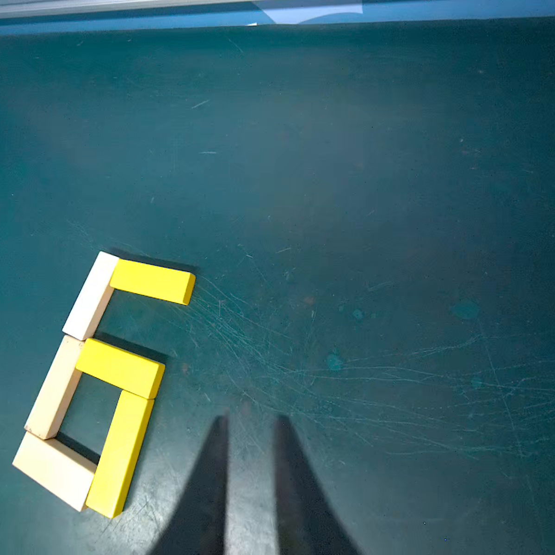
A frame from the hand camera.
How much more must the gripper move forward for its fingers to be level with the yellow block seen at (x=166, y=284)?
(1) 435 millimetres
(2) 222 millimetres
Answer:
2
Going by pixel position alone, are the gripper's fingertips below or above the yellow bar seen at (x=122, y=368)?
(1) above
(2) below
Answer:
2
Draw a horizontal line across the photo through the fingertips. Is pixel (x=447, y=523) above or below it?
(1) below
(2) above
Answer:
1
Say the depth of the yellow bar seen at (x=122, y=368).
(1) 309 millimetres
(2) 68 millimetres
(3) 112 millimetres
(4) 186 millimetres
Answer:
1
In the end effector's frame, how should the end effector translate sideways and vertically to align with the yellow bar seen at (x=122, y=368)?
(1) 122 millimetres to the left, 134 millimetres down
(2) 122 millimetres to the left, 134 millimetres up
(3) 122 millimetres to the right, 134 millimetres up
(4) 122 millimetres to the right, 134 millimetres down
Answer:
1
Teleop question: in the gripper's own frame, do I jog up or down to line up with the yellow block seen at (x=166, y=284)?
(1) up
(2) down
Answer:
2
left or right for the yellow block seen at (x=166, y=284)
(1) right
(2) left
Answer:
2
